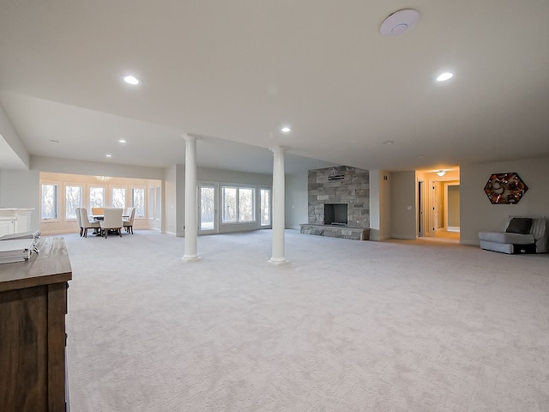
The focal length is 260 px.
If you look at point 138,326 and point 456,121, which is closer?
point 138,326

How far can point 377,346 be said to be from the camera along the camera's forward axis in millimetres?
2092

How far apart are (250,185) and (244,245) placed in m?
4.52

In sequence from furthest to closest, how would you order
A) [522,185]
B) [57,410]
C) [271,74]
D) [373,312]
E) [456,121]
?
[522,185] > [456,121] > [373,312] > [271,74] > [57,410]

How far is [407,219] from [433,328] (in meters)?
7.29

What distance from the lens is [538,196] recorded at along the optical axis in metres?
6.62

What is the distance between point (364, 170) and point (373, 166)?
1.25 metres

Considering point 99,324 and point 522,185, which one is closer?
point 99,324

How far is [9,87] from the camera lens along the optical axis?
2506 millimetres

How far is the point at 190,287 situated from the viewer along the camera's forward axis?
11.7 feet

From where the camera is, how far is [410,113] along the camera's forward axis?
3340 mm

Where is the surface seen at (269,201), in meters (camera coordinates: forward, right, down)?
(12.27, -0.22, -0.22)

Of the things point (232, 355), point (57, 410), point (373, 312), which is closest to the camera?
point (57, 410)

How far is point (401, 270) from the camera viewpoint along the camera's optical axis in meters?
4.52

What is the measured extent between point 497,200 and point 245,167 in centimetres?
776

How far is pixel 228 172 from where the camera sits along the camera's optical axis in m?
10.6

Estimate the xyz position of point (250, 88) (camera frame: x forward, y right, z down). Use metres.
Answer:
(2.62, -0.23, -1.16)

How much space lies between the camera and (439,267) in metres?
4.79

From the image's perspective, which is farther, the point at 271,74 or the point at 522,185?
the point at 522,185

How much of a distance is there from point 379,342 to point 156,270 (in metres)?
3.65

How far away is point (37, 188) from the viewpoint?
786 cm

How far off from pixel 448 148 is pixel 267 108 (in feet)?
14.0

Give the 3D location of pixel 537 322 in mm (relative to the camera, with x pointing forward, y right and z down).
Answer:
(2521, 2508, 1109)
